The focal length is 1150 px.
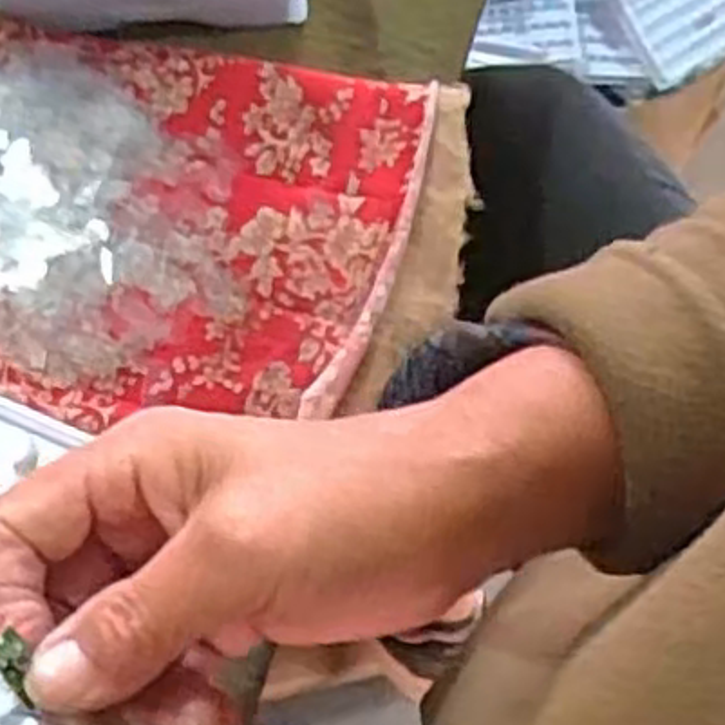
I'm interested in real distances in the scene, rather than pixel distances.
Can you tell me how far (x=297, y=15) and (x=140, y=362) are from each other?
0.534 feet

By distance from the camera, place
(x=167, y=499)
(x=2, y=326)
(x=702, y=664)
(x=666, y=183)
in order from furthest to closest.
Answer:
(x=666, y=183) → (x=2, y=326) → (x=167, y=499) → (x=702, y=664)

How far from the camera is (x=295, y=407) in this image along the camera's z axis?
1.278ft

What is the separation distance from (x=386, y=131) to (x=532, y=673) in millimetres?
206

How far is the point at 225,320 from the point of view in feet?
1.304

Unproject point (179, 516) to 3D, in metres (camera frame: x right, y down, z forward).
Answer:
(-0.045, 0.037, 0.280)

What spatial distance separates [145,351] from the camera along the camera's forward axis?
1.280 ft

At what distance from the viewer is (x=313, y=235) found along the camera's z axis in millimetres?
413

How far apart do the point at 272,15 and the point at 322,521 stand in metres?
0.259

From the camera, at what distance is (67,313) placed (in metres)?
0.388

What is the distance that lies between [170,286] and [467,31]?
0.171m

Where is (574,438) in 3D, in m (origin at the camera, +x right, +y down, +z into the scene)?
(0.052, 0.018, 0.295)

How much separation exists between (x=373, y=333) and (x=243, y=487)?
0.140 metres

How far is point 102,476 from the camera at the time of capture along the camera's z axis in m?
0.282

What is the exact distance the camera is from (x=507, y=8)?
0.930m

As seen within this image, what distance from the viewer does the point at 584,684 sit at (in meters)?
0.272

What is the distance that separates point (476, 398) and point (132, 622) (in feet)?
0.336

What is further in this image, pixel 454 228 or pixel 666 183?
pixel 666 183

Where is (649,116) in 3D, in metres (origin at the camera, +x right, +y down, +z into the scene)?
(0.239, -0.208, 0.986)

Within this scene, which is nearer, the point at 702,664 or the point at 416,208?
the point at 702,664

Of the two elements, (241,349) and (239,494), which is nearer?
(239,494)

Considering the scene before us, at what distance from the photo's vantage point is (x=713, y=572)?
25.3cm

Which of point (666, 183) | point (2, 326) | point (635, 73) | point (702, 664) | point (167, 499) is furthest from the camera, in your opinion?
point (635, 73)
